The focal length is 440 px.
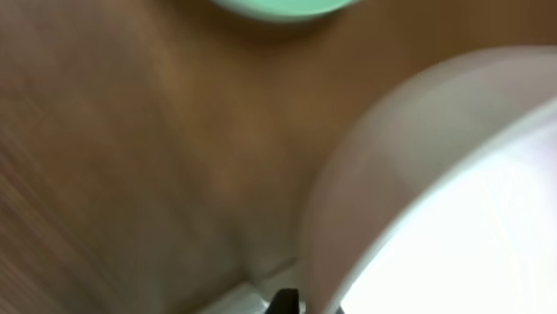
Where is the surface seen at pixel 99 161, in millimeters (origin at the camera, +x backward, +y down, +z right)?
(-206, 2, -81)

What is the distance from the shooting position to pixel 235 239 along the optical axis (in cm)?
24.6

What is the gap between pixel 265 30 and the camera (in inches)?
8.76

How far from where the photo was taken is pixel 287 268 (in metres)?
0.266

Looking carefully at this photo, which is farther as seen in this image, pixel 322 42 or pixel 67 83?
pixel 322 42

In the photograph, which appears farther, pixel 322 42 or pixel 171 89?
pixel 322 42

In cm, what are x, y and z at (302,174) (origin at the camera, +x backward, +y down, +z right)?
(-25.4, 1.0, 1.4)

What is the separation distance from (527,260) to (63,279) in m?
0.198

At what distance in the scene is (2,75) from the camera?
0.598 feet

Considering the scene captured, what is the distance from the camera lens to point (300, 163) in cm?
25.1

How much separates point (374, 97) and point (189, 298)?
15.5 cm

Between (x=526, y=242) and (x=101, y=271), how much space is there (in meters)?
0.187

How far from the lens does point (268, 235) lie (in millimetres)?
254

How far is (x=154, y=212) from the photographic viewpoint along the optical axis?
223 mm

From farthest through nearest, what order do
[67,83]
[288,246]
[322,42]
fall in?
1. [288,246]
2. [322,42]
3. [67,83]

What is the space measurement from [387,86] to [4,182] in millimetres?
202

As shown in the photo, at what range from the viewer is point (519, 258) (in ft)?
0.460

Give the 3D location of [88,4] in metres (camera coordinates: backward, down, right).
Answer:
(-0.188, -0.063, -0.078)

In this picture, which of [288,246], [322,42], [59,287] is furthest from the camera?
[288,246]

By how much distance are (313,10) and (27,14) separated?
0.121 metres

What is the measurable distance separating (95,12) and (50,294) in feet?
0.426

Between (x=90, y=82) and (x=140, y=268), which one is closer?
(x=90, y=82)

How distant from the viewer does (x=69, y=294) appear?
0.709 ft
